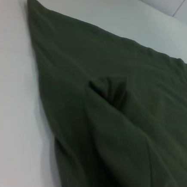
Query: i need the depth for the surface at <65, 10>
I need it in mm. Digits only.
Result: 485
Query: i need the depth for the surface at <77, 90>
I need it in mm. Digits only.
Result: 311
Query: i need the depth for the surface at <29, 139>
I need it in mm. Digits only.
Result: 228
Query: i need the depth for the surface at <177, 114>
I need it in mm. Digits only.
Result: 392
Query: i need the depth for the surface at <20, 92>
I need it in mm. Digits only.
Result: 267
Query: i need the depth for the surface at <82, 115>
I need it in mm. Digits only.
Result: 279
